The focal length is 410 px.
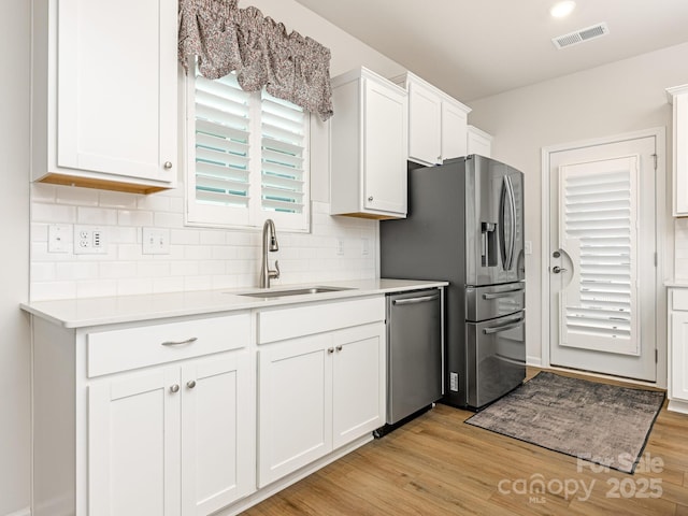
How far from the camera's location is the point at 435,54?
359 centimetres

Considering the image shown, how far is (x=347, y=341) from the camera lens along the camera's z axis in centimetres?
222

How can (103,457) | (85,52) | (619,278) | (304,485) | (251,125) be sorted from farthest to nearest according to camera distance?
(619,278), (251,125), (304,485), (85,52), (103,457)

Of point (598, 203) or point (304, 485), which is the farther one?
point (598, 203)

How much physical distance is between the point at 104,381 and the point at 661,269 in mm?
4062

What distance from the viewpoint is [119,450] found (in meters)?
1.34

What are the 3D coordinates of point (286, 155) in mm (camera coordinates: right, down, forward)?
(-377, -673, 2705)

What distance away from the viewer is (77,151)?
155cm

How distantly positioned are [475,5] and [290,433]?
2980mm

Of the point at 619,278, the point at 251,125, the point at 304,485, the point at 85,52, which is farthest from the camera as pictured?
the point at 619,278

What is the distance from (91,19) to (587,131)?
400cm

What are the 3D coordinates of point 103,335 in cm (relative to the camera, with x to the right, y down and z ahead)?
(-76, 25, 131)

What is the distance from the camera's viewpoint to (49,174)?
155cm

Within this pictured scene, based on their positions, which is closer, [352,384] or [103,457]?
[103,457]

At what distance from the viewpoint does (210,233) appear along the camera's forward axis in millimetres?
2289

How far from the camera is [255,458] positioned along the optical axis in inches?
69.3

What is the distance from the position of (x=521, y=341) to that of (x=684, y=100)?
2161mm

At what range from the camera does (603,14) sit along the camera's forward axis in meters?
2.99

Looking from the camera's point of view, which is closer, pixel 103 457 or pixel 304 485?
pixel 103 457

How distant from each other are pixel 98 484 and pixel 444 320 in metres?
2.30

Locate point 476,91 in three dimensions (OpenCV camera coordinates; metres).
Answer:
(1.42, -1.78, 4.43)

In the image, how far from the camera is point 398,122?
3.11m

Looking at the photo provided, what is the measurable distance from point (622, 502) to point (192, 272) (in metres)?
2.31
